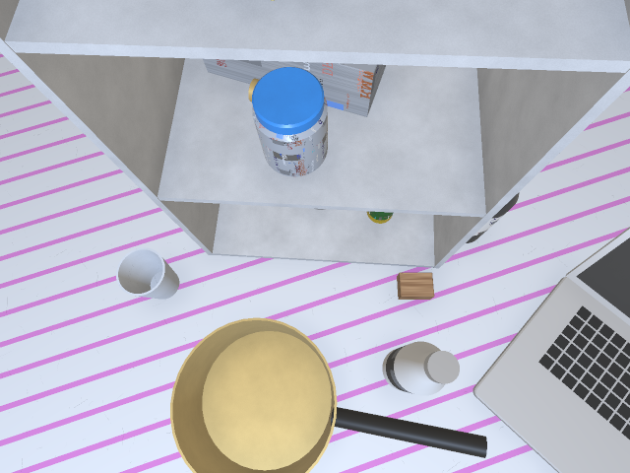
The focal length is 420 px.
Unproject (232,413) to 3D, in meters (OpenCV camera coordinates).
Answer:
(-0.118, 0.254, 0.598)

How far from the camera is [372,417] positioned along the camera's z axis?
1.590 ft

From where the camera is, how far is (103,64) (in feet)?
1.118

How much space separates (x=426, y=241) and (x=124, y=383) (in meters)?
0.508

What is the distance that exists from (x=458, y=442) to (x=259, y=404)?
0.913 feet

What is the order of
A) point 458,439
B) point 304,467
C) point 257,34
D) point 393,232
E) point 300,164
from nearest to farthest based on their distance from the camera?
point 257,34
point 300,164
point 458,439
point 304,467
point 393,232

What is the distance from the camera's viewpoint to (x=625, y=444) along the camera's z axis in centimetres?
56.2

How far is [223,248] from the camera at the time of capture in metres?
0.670

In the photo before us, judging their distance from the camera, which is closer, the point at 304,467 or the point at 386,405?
the point at 304,467

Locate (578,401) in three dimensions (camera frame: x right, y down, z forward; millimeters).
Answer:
(367, 230, 580)

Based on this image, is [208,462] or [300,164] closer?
[300,164]

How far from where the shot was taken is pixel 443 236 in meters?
0.606

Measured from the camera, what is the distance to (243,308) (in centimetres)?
64.8

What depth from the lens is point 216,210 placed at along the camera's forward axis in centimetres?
67.6

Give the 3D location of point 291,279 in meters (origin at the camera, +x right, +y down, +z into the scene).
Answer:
(-0.037, 0.068, 0.660)

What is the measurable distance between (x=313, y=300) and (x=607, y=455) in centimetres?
44.9

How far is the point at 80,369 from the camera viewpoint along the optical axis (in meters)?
0.628

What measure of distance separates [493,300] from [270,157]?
0.424 metres

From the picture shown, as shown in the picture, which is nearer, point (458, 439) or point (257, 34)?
point (257, 34)

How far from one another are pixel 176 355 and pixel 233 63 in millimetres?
423

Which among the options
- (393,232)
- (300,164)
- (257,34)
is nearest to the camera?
(257,34)

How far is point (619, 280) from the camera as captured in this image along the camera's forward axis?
591 millimetres

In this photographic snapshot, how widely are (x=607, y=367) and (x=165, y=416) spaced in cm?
63.7
